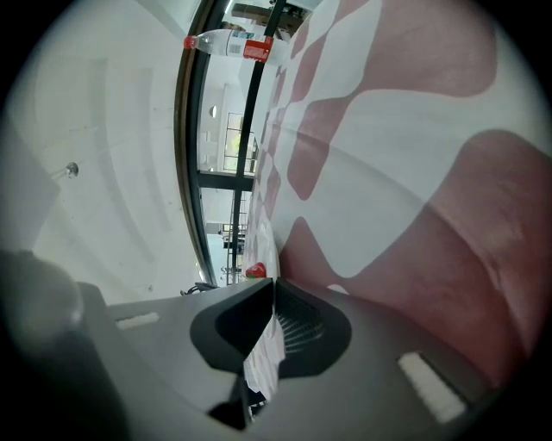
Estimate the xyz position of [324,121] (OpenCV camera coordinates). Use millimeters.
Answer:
(36, -73, 84)

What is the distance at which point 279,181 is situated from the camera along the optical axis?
17.8cm

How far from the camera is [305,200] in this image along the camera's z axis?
0.11 meters

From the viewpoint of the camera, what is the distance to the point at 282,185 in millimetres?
167

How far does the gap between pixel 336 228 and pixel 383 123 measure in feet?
0.20

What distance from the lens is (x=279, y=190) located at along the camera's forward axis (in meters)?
0.18

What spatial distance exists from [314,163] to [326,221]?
49 mm

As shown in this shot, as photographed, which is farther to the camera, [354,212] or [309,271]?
[309,271]

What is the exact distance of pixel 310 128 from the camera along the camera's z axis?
4.06 inches

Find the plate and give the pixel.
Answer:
(263,354)

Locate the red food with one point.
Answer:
(254, 271)

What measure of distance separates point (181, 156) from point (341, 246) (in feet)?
1.80

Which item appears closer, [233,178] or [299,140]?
[299,140]

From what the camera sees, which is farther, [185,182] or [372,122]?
[185,182]

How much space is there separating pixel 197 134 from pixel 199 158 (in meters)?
0.10

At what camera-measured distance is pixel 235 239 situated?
2.445 feet

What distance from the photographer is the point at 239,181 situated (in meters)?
0.52

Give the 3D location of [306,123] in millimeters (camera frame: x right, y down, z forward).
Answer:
(29, -91, 110)

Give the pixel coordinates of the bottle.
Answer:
[225, 40]

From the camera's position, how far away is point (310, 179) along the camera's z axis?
0.10 meters
